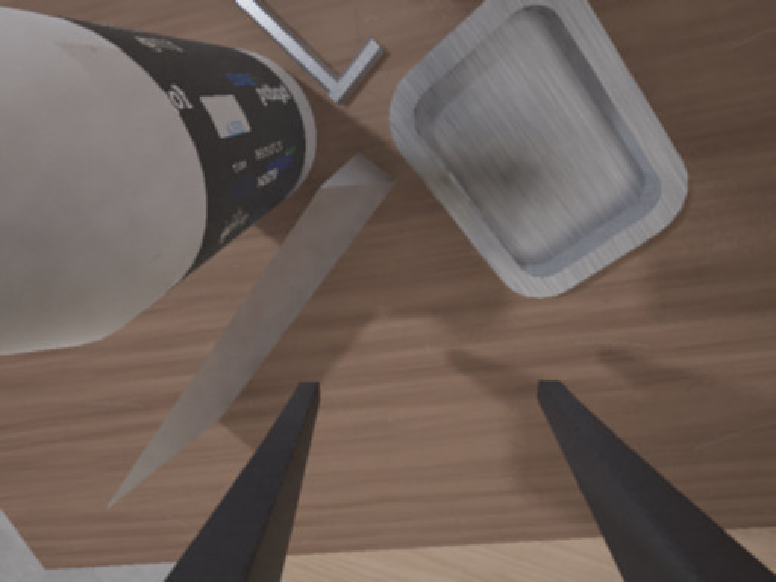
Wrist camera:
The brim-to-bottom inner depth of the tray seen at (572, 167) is 12 millimeters.
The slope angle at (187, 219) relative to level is 90 deg.
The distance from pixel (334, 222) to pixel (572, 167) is 82 millimeters.
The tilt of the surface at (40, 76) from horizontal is 65 deg.
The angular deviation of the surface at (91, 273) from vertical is 25 deg.
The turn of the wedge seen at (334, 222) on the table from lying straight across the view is 54 deg.
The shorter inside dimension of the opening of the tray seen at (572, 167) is 49 millimeters.
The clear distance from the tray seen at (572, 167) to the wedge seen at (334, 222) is 10 millimeters.
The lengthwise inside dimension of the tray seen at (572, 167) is 73 millimeters.
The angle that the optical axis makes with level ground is 65 deg.
